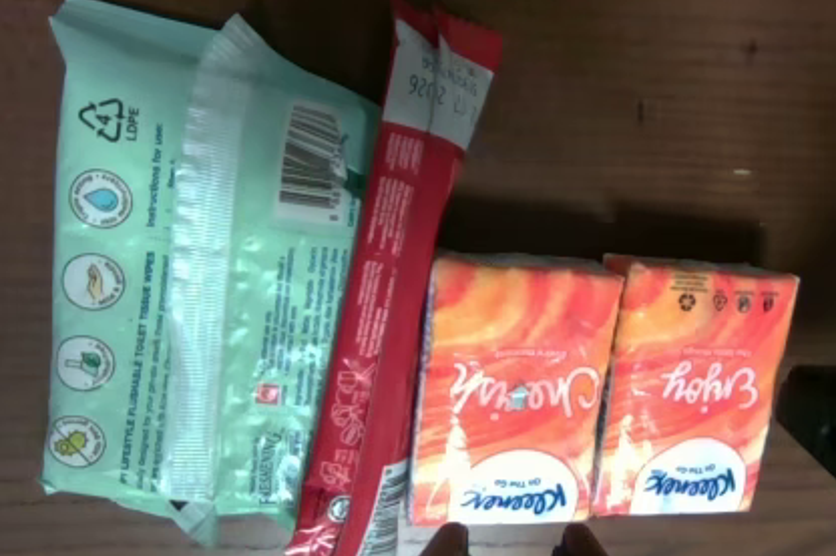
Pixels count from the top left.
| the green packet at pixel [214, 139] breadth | 6.3 centimeters |
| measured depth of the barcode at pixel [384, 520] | 17.3 centimeters |
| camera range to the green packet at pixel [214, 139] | 14.4 centimeters |
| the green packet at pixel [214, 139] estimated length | 11.8 centimeters |
